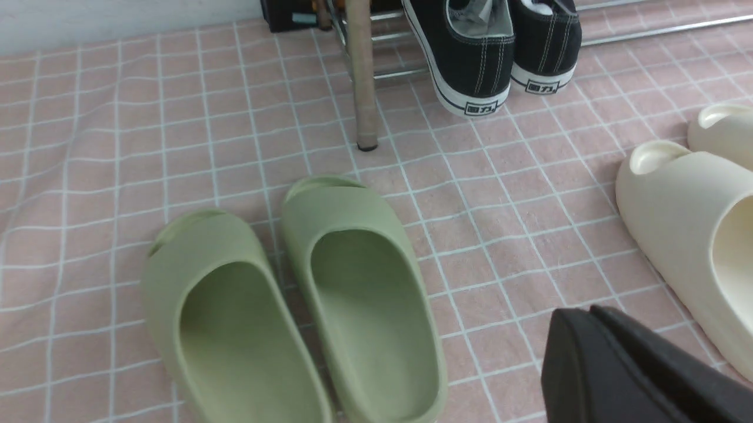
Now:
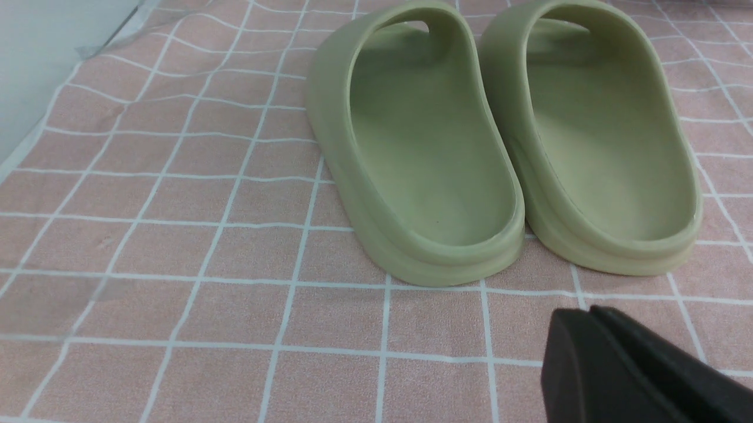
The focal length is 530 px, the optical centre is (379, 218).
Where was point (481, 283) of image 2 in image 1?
out of view
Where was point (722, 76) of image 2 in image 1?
[468, 194]
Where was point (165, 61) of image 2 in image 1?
[6, 295]
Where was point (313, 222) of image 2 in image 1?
out of view
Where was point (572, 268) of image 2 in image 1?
out of view
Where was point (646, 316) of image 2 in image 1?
out of view
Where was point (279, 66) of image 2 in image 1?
[113, 271]
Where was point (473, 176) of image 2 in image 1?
[293, 390]
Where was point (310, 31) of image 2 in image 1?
[131, 215]
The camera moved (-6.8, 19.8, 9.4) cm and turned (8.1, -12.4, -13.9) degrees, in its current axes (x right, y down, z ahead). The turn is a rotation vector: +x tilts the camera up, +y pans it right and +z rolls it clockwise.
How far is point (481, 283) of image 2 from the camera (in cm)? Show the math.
Same point in image 1: out of view, so can't triangulate
Depth by eye: about 27.2 cm
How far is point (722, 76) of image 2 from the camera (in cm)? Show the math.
Same point in image 1: (468, 194)
Lens distortion: small
With the camera's turn undone = (468, 194) rotated by (-8.1, 12.4, 13.9) degrees = (587, 308)
Disparity in y = 308 - 76 = 232 px
Pixels from centre = 308 - 218 = 90 px
Depth = (focal length * move down - pixels from centre * move ahead) / disparity = (530 * 19.8 - 90 * 9.4) / 232 = (10494 - 846) / 232 = 9648 / 232 = 41.6 cm
